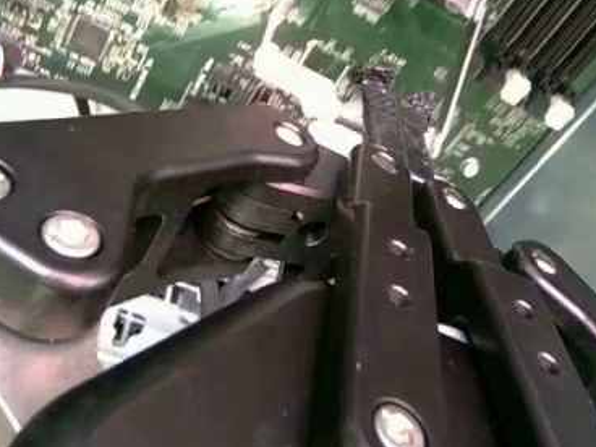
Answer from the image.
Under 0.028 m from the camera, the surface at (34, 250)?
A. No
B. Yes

A

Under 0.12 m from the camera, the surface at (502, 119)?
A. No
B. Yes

A

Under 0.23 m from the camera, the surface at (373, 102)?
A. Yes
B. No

A

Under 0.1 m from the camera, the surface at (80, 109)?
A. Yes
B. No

B

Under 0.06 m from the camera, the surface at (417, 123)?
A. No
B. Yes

A

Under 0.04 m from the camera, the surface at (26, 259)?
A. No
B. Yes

A

